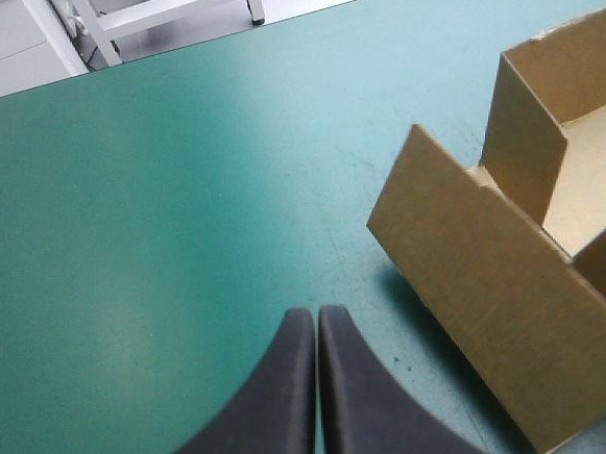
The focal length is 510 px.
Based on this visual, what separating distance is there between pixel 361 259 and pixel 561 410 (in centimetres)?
18.1

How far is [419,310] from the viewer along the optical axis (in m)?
0.387

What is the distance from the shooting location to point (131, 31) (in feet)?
5.793

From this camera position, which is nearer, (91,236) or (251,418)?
(251,418)

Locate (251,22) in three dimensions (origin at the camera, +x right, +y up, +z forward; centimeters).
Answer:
(-18.7, 75.4, 187.8)

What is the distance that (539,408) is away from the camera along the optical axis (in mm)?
290

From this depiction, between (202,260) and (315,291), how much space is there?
10.3cm

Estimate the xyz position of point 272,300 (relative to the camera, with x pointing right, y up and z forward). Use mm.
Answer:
(-24, -58, 412)

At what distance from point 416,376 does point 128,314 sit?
232 mm

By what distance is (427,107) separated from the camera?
499 mm

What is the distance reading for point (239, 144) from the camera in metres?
0.513

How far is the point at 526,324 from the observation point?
0.929 feet

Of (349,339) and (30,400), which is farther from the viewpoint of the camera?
(30,400)

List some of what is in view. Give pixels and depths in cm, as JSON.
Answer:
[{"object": "box", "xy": [522, 299], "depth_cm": 28.2}]

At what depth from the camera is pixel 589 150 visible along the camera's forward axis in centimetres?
41.9

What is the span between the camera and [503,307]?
29.3cm

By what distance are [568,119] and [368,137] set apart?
0.171 meters
